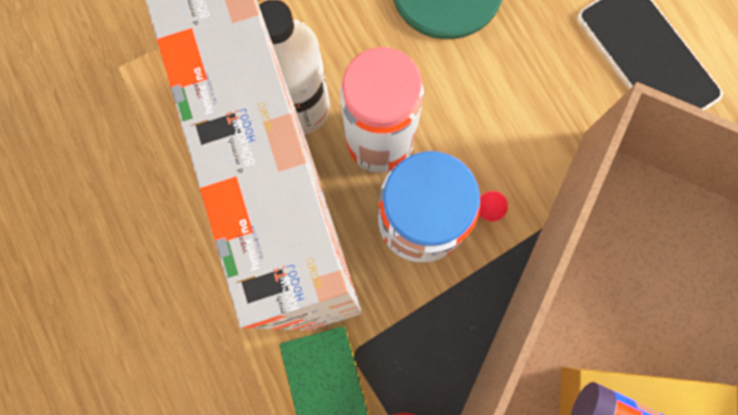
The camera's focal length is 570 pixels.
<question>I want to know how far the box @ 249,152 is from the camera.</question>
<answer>About 11.3 inches from the camera.</answer>
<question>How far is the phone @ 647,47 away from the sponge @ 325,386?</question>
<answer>Around 18.9 inches, point to point.</answer>
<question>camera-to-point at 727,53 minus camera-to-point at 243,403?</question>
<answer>Just about -29.7 inches.</answer>
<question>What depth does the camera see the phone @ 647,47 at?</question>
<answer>Its depth is about 24.4 inches.</answer>
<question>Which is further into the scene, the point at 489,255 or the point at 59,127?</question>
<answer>The point at 59,127, I'd say.</answer>
